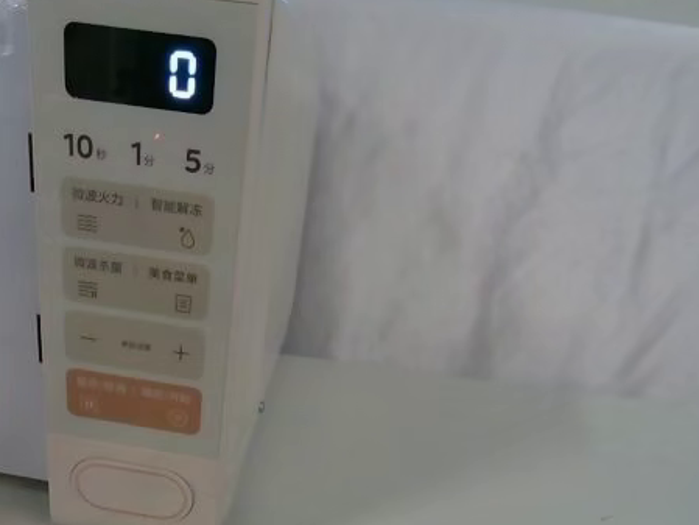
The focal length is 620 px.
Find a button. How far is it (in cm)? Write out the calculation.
Location: (128, 491)
Edges: (71, 480), (192, 500)
Span in pixels = √((192 − 71)² + (500 − 480)²) = 123 px
Actual span ≈ 5.7 cm
Distance = focal length × actual span ÷ span in pixels = 620 × 5.7 ÷ 123 = 28.7 cm
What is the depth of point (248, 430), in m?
0.35
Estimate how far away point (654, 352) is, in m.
0.59
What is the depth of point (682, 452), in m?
0.46
